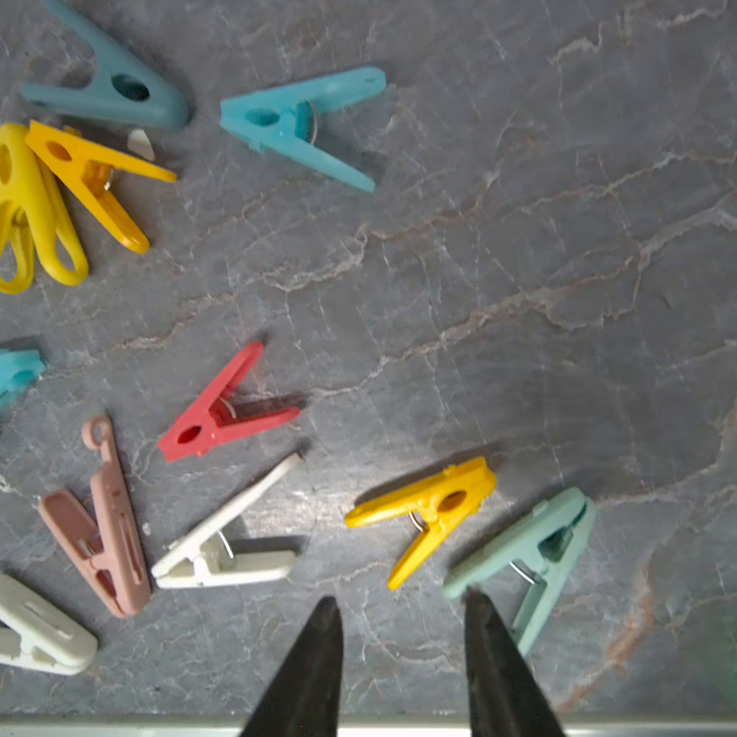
Which side of the image has the teal plastic clothespin located at (130, 95) in it, right or left?
A. right B. left
B

If a push sent the teal plastic clothespin located at (130, 95) sliding toward the light-blue clothespin located at (272, 117), which direction would it head from the camera's viewpoint, left or right?
A. left B. right
B

Would you agree or disagree that, from the camera's view, the light-blue clothespin located at (272, 117) is not on the gripper's left?
A. agree B. disagree
B

To switch this shot from landscape to portrait, suppose you rotate it a quarter turn to the left, counterclockwise. Would the yellow clothespin located at (448, 496) then sit below or above the red clothespin located at (207, 426)?
A. below B. above
B

Would a small rightward step of the gripper, as seen by the wrist camera, shrink its side-to-side gap to the red clothespin located at (207, 426)?
A. no B. yes
A

